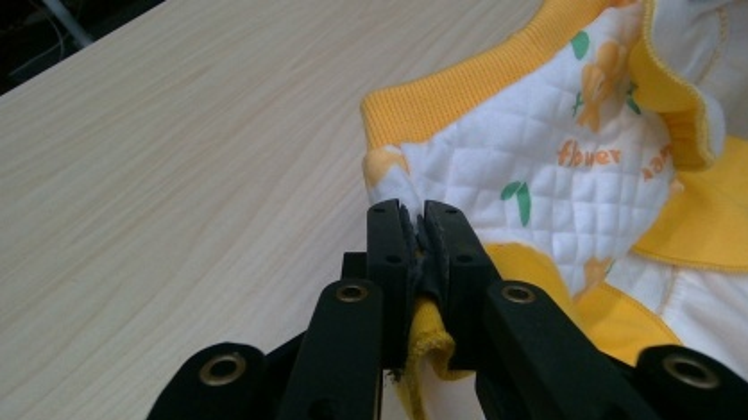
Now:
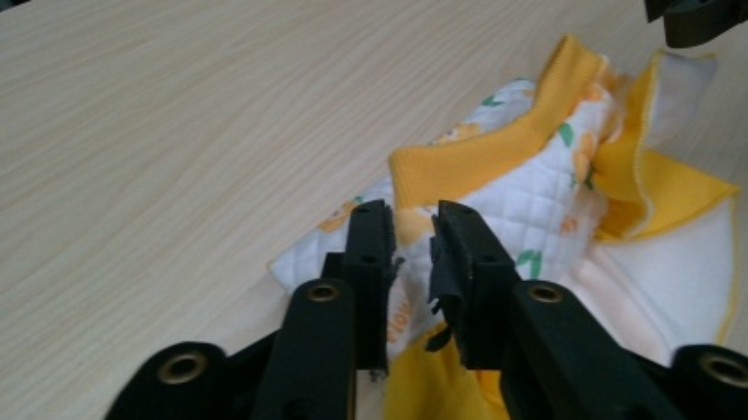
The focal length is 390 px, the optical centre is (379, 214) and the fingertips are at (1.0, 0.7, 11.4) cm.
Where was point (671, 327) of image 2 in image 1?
out of view
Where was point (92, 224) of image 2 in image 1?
[175, 270]
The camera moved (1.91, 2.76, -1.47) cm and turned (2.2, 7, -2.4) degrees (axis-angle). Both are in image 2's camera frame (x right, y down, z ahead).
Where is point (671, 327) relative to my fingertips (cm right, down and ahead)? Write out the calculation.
Match in image 1: out of view, so can't triangulate
Depth: about 18.6 cm
Right of the camera: about 14.1 cm
Down from the camera: about 5.5 cm
Offset = (right, down, depth) - fingertips = (14.1, 5.5, 18.6) - (1.0, 0.7, 11.4) = (13.1, 4.8, 7.2) cm
Would closing now pinch that exact spot? no
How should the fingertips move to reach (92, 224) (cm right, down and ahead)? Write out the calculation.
Match in image 1: (175, 270)
Lens distortion: small
Without the rotation = (175, 270) rotated by (-2.2, -7, 2.4) degrees = (106, 280)
Parallax in y = 280 - 224 = 56 px
Pixels from centre = 280 - 214 = 66 px
Depth = (focal length * move down - pixels from centre * move ahead) / parallax = (390 * 2.76 - 66 * (-1.47)) / 56 = (1076.4 - (-97.02)) / 56 = 1173.42 / 56 = 21.0 cm
Right of the camera: about -15.6 cm
Down from the camera: about 0.5 cm
Offset = (right, down, depth) - fingertips = (-15.6, 0.5, 21.0) - (1.0, 0.7, 11.4) = (-16.6, -0.2, 9.6) cm
Would closing now pinch that exact spot? no
